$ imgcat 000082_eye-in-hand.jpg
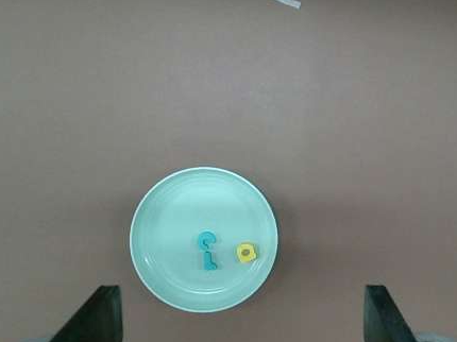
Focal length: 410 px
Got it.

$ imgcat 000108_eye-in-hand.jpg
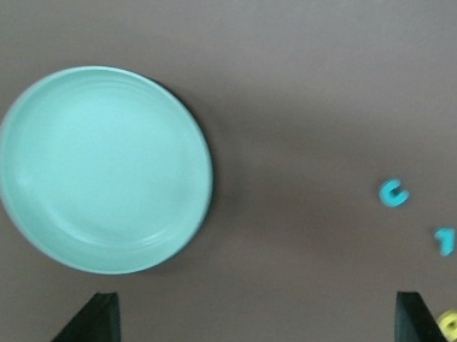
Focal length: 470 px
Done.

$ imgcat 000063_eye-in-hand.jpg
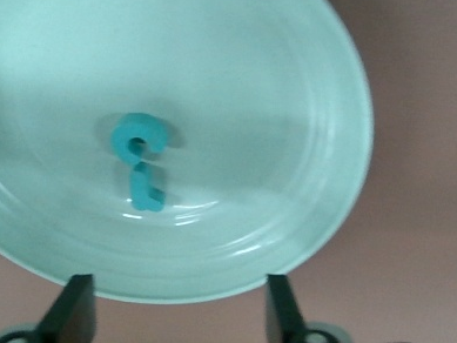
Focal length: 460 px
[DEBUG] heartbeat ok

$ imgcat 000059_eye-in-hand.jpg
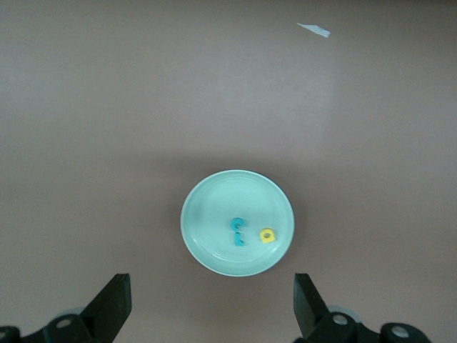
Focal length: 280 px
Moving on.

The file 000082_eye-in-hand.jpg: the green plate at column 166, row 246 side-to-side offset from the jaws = left: 13.5 cm
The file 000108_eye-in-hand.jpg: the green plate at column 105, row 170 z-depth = 45.0 cm
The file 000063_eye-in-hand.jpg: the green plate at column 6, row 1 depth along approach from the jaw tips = 2.6 cm
